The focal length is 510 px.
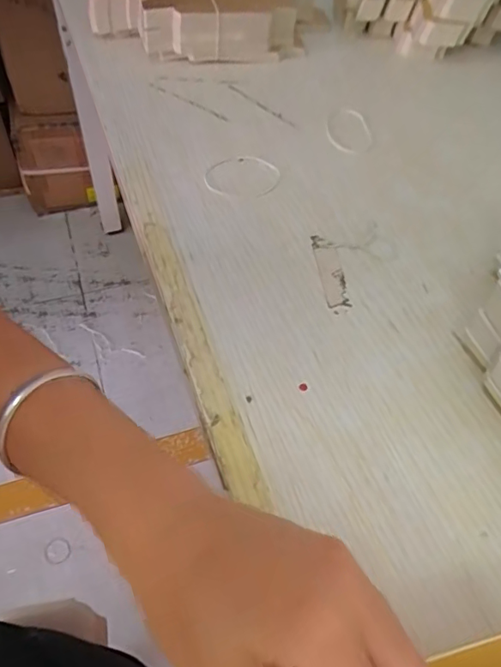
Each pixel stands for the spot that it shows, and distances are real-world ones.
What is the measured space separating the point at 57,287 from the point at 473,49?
3.456 ft

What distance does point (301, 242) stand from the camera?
36.7cm

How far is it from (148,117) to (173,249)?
0.173m

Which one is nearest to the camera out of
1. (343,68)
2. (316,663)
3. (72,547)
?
(316,663)

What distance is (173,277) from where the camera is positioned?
334mm

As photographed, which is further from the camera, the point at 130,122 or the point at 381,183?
the point at 130,122

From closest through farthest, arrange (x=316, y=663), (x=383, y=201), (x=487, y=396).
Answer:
(x=316, y=663)
(x=487, y=396)
(x=383, y=201)

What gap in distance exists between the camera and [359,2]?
1.866ft

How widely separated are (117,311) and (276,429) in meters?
1.047

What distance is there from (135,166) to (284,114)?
0.161 m

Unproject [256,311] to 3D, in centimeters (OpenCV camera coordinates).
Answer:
(0.4, -1.4, 32.2)

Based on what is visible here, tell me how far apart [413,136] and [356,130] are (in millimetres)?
55

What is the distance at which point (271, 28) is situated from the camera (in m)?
0.515

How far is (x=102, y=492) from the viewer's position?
0.206 m

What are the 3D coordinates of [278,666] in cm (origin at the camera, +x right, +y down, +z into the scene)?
(0.9, 10.4, 16.0)

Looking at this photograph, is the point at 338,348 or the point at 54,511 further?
the point at 54,511

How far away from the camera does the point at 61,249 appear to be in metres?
1.390

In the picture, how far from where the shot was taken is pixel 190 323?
0.315 m

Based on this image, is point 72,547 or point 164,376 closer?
point 72,547

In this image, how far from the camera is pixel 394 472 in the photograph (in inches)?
10.33

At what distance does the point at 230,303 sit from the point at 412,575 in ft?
0.592

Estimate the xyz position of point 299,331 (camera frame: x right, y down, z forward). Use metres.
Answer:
(0.031, -0.001, 0.318)

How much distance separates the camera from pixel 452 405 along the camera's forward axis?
0.943 ft
